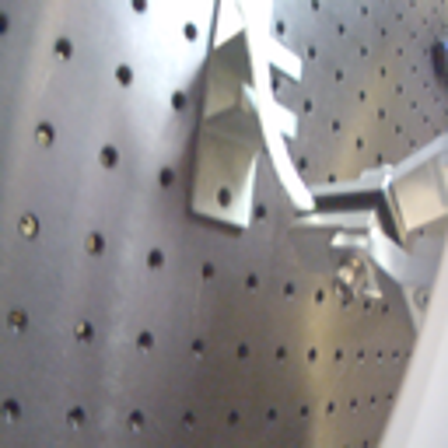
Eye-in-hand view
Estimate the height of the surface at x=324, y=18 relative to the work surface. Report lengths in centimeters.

0.0 cm

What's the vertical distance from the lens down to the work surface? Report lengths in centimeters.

13.2 cm

